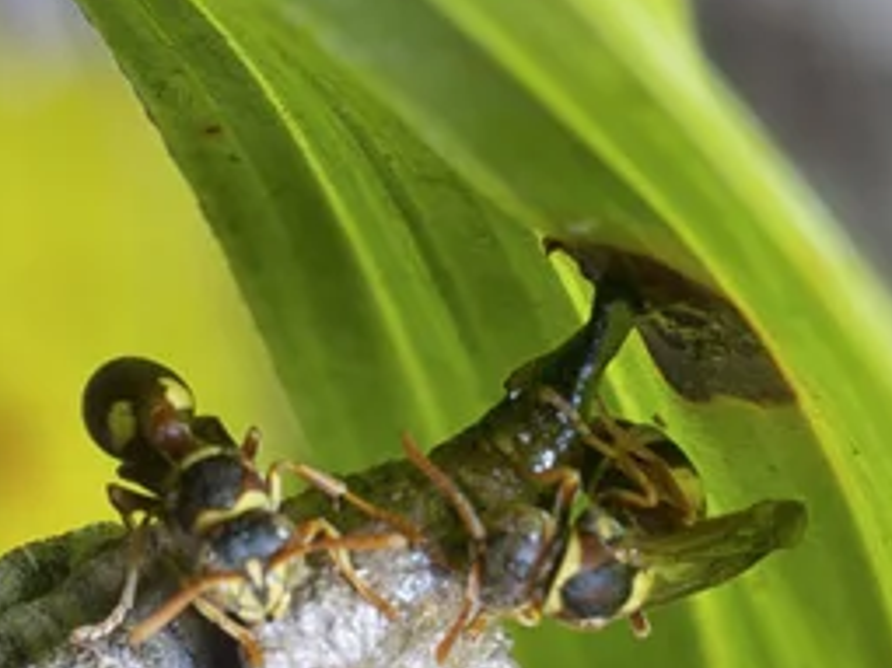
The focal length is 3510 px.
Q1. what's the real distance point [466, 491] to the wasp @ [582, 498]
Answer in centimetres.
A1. 0.3 cm

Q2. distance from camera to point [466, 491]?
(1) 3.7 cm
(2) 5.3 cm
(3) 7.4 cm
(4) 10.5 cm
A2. (4)

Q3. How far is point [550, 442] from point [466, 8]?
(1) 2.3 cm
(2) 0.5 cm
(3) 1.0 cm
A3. (1)

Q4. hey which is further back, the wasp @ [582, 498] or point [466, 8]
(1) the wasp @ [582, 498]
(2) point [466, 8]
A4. (1)

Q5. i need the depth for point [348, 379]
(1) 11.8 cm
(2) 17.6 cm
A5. (1)

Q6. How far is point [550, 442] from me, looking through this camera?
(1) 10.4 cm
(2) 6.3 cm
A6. (1)

